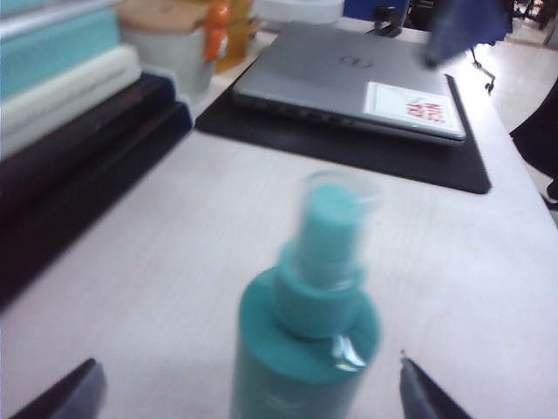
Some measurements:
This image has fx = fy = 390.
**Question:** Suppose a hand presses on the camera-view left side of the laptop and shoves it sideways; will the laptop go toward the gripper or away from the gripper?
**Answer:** away from the gripper

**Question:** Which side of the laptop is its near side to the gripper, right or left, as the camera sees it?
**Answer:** left

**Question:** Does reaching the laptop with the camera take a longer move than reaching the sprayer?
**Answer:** yes

